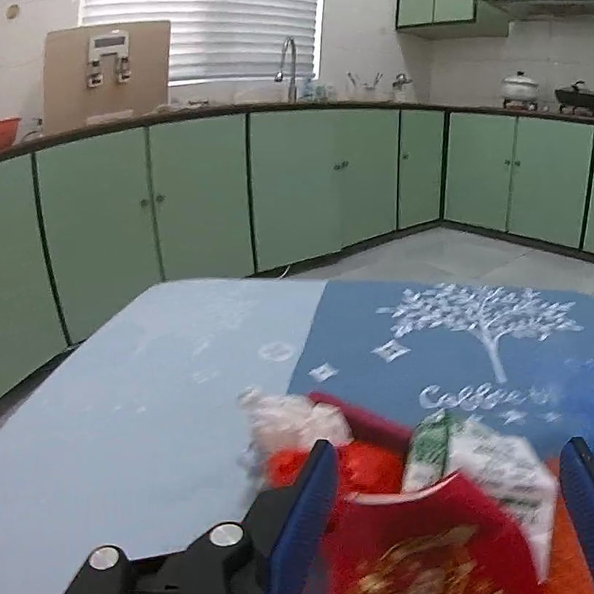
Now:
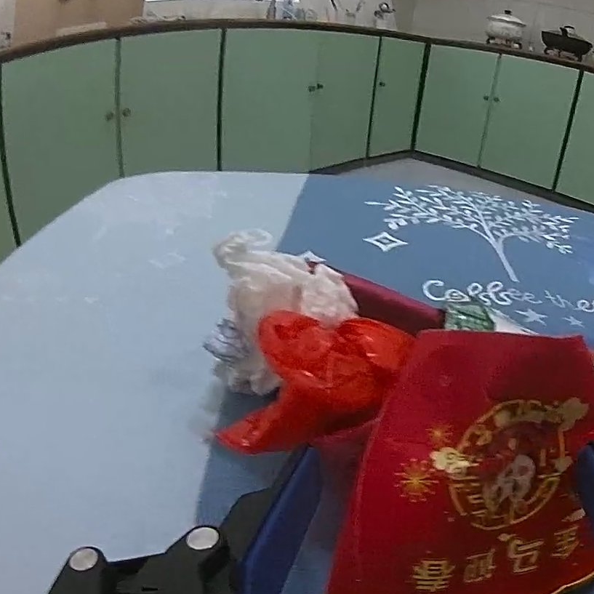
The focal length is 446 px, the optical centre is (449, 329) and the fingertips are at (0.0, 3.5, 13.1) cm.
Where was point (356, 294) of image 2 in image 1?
[351, 422]
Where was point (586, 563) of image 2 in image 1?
out of view
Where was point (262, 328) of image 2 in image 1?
[270, 465]
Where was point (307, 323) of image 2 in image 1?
[305, 456]
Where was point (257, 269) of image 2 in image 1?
[269, 414]
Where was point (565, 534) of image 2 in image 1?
out of view
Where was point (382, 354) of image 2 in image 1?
[365, 474]
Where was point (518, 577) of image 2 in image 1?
out of view
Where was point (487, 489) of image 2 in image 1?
out of view
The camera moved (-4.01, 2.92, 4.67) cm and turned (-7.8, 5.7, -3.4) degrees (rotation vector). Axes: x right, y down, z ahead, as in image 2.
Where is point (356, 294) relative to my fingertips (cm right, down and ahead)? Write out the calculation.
Same point in image 1: (351, 422)
Lens distortion: small
Corrected for the turn = (351, 422) rotated by (7.8, -5.7, 3.4) degrees = (302, 354)
Disparity in y = 354 - 294 = 60 px
Pixels from centre = 354 - 329 = 25 px
Depth = (focal length * move down - pixels from centre * move ahead) / disparity = (446 * 2.92 - 25 * 4.67) / 60 = (1302.32 - 116.75) / 60 = 1185.57 / 60 = 19.8 cm
Right of the camera = (x - centre x) * depth / focal length = (356 - 449) * 19.8 / 446 = -4.1 cm
Down from the camera = (y - centre y) * depth / focal length = (294 - 329) * 19.8 / 446 = -1.6 cm
Offset = (right, down, depth) - fingertips = (-4.1, -1.6, 19.8) - (0.0, 3.5, 13.1) = (-4.1, -5.1, 6.7) cm
If I closed now, would that point be between the fingertips? no
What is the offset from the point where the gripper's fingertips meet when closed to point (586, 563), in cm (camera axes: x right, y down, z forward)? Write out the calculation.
Same point in image 1: out of view, so can't triangulate
Depth: about 12.0 cm
Right of the camera: about 4.3 cm
Down from the camera: about 7.3 cm
Offset = (right, down, depth) - fingertips = (4.3, 7.3, 12.0) - (0.0, 3.5, 13.1) = (4.3, 3.8, -1.1) cm
If I closed now, would that point be between the fingertips? no
